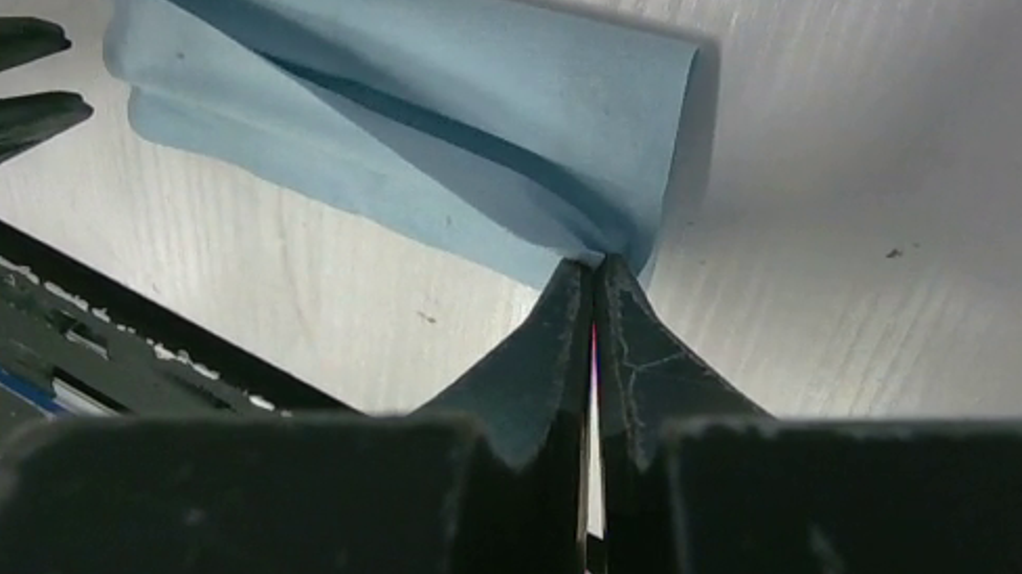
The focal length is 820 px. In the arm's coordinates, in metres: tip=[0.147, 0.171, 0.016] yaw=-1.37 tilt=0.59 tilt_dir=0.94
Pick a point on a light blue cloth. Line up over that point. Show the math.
Light blue cloth: pixel (501, 130)
Where the gripper would land: (614, 245)
Gap right in the image ≈ -0.021 m
Gap up in the image ≈ 0.022 m
Image right, in the arm's axes = (cos(yaw), sin(yaw)) = (cos(-1.37), sin(-1.37)) = (0.199, -0.980)
Image up, in the arm's axes = (-sin(yaw), cos(yaw)) = (0.980, 0.199)
Move = gap right × image right + gap up × image up = -0.021 × (0.199, -0.980) + 0.022 × (0.980, 0.199) = (0.017, 0.025) m
New position = tip + move = (0.147, 0.171) + (0.017, 0.025) = (0.164, 0.196) m
Distance to move = √(0.017² + 0.025²) = 0.030 m
Lined up before moving (within 0.02 m)? 0.030 ≥ 0.02, so no
